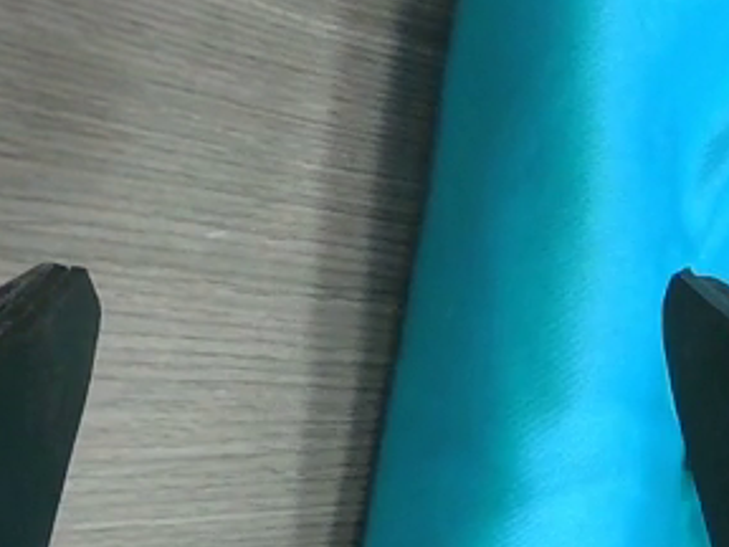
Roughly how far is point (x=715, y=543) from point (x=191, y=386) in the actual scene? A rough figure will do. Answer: approximately 0.13 m
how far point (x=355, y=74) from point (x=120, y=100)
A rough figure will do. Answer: approximately 0.06 m
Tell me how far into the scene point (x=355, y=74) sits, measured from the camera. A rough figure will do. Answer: approximately 0.23 m
